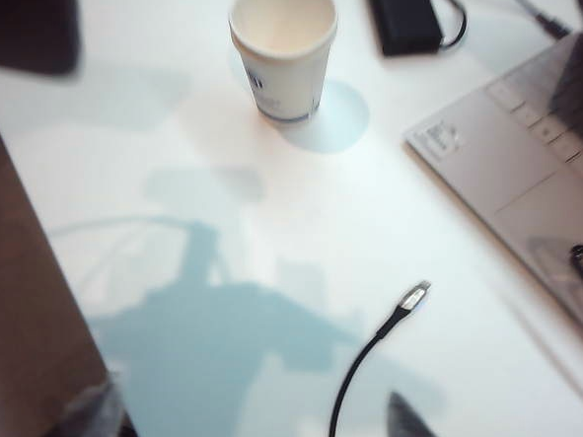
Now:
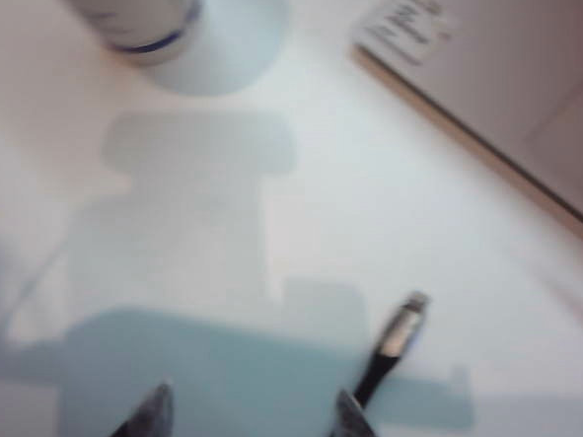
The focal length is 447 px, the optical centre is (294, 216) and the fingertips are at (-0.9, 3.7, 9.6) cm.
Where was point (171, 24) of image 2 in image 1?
[305, 111]
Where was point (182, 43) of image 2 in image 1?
[306, 121]
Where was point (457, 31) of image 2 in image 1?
[464, 146]
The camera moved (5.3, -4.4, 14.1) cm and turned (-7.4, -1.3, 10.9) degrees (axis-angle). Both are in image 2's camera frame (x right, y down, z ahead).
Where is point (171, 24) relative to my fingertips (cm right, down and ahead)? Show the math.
In image 1: (305, 111)
Lens distortion: small
With the camera's turn undone = (305, 111) rotated by (7.4, 1.3, -10.9) degrees = (289, 47)
Disparity in x = 289 - 171 = 118 px
Pixels from centre = 289 - 294 = -5 px
Depth = (focal length × move right - pixels from centre × move ahead) / disparity = (447 × 5.3 - (-5) × 14.1) / 118 = (2369.1 - (-70.5)) / 118 = 2439.6 / 118 = 20.7 cm
Right of the camera = (x - centre x) × depth / focal length = (171 - 294) × 20.7 / 447 = -5.7 cm
Down from the camera = (y - centre y) × depth / focal length = (24 - 216) × 20.7 / 447 = -8.9 cm
Offset = (right, down, depth) - fingertips = (-5.7, -8.9, 20.7) - (-0.9, 3.7, 9.6) = (-4.8, -12.6, 11.1) cm
Would closing now pinch that exact spot? no
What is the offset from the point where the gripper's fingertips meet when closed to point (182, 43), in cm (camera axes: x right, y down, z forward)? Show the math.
In image 1: (306, 121)
Lens distortion: small
With the camera's turn undone = (306, 121) rotated by (7.4, 1.3, -10.9) degrees = (292, 57)
Disparity in x = 292 - 182 = 110 px
Pixels from centre = 292 - 294 = -2 px
Depth = (focal length × move right - pixels from centre × move ahead) / disparity = (447 × 5.3 - (-2) × 14.1) / 110 = (2369.1 - (-28.2)) / 110 = 2397.3 / 110 = 21.8 cm
Right of the camera = (x - centre x) × depth / focal length = (182 - 294) × 21.8 / 447 = -5.5 cm
Down from the camera = (y - centre y) × depth / focal length = (43 - 216) × 21.8 / 447 = -8.4 cm
Offset = (right, down, depth) - fingertips = (-5.5, -8.4, 21.8) - (-0.9, 3.7, 9.6) = (-4.6, -12.1, 12.2) cm
Would closing now pinch that exact spot? no
